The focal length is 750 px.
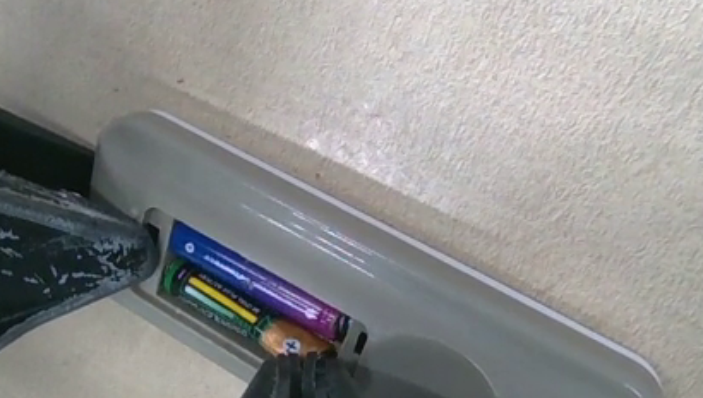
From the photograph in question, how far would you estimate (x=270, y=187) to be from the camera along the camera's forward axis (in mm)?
154

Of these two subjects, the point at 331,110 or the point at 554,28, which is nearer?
the point at 554,28

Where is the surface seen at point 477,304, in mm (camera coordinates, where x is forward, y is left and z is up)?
(141, -23, -20)

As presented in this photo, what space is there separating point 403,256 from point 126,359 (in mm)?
103

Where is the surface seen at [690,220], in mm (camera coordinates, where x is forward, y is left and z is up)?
(138, -61, -4)

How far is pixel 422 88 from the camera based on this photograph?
152mm

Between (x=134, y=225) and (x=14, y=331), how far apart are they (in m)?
0.032

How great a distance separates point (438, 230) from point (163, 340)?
8.7 centimetres

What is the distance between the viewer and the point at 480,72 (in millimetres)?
146

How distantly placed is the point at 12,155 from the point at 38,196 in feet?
0.095

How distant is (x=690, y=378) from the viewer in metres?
0.146

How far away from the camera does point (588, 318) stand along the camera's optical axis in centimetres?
15.1

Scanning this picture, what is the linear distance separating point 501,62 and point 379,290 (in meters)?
0.049

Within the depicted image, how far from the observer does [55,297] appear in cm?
15.0

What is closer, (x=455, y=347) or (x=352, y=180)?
(x=455, y=347)

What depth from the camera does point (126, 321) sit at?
204 mm

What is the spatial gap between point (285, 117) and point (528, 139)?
0.174ft

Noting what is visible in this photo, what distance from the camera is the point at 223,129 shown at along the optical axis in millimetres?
173

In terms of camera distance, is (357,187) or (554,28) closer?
(554,28)

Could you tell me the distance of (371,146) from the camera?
15.9 cm

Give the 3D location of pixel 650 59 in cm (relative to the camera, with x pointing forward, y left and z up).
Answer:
(13.4, -5.2, 2.4)
